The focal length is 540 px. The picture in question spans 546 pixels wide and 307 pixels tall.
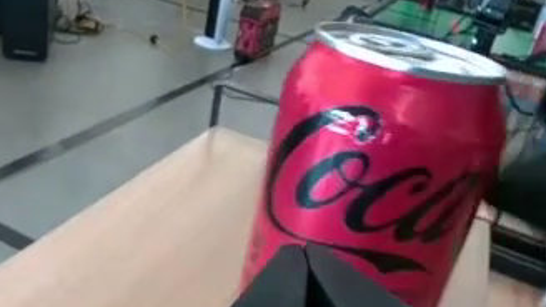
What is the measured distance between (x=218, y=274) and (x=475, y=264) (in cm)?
14.6

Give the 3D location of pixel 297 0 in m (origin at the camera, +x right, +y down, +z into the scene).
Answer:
(0.224, -1.452, 5.237)

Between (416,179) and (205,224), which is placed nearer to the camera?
(416,179)

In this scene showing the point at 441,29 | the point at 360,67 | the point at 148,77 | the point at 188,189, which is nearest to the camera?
the point at 360,67

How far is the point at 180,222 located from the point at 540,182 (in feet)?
0.554

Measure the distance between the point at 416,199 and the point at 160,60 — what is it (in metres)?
3.649

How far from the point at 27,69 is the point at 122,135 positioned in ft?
3.026

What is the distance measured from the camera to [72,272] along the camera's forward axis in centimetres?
22.4

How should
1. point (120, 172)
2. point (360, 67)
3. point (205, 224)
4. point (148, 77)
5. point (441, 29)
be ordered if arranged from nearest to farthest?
point (360, 67) → point (205, 224) → point (441, 29) → point (120, 172) → point (148, 77)

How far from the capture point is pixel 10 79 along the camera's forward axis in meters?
2.891

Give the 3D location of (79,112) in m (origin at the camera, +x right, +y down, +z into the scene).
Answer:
(-0.986, -0.205, 2.712)

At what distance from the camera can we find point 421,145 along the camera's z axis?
0.468 ft

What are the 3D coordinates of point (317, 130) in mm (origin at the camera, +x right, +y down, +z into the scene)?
(12, -6, 146)

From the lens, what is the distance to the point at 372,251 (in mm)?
152

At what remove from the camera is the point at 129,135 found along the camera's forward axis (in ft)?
8.521

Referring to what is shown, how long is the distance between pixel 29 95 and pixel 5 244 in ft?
4.171

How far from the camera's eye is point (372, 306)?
76mm

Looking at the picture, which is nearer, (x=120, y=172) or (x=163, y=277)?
(x=163, y=277)

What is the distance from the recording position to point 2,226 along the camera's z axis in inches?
70.50

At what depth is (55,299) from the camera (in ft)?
0.683

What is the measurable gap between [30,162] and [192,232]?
2152 mm

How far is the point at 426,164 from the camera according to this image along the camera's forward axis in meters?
0.145
